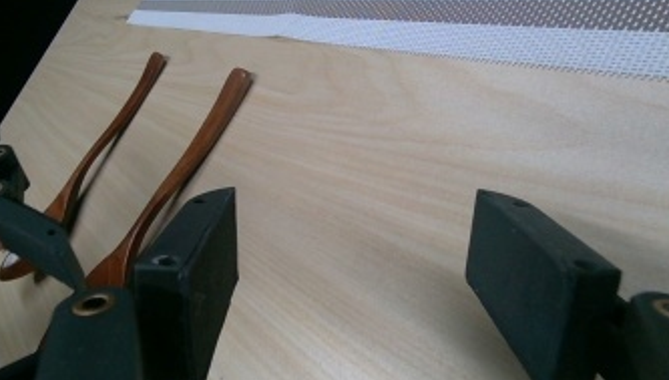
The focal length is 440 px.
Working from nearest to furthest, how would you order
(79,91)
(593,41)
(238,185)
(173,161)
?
(593,41) < (238,185) < (173,161) < (79,91)

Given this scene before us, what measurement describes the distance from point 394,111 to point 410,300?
0.073 metres

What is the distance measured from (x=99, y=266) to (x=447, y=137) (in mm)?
187

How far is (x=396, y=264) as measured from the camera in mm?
145

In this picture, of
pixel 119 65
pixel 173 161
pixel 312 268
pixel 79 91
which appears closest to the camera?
pixel 312 268

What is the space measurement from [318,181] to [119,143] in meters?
0.188

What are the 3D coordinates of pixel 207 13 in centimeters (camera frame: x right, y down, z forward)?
(-8.8, -12.3, 29.7)

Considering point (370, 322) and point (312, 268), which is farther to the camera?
point (312, 268)

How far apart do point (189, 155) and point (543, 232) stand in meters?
0.189

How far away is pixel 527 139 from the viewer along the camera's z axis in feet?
0.451

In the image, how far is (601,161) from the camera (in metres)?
0.124

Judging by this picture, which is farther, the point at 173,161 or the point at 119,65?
the point at 119,65

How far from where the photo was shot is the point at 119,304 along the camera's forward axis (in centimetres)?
6.4

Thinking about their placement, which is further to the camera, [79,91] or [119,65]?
[79,91]

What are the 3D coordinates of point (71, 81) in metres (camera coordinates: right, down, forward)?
(-0.258, -0.106, 0.411)

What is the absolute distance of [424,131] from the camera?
0.524ft

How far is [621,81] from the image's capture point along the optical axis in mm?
129

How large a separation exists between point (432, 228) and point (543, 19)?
8.1cm

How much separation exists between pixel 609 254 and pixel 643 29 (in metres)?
0.069

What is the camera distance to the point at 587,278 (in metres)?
0.067

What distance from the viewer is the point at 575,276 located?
0.220 feet

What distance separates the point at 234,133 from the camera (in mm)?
225

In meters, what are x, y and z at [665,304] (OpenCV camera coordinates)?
(0.048, 0.017, 0.066)
